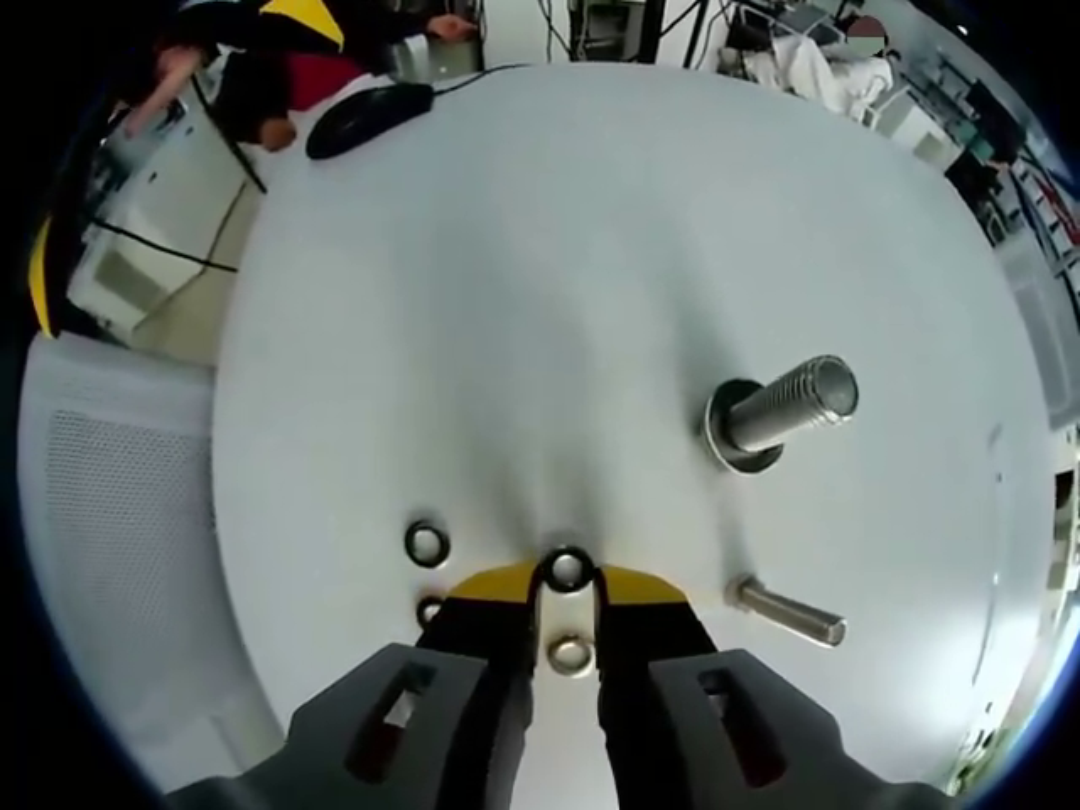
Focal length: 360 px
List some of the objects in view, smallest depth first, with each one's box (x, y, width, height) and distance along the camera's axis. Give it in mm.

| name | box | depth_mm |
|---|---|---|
| large silver bolt | [727, 575, 120, 73] | 62 |
| small silver bolt | [727, 356, 132, 96] | 67 |
| large silver bolt | [702, 356, 157, 118] | 102 |
| silver metal ring | [547, 633, 49, 45] | 112 |
| silver metal ring | [403, 520, 48, 49] | 122 |

